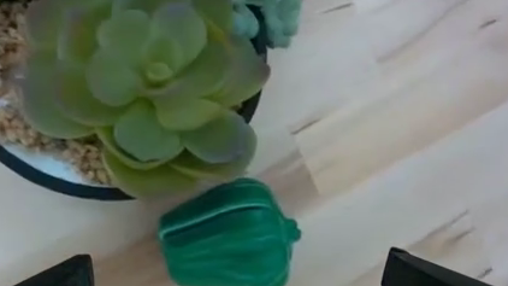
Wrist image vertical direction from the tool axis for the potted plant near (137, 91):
Up
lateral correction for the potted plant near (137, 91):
3 cm to the left
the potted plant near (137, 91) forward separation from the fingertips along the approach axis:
1 cm
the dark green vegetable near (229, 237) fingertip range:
4 cm
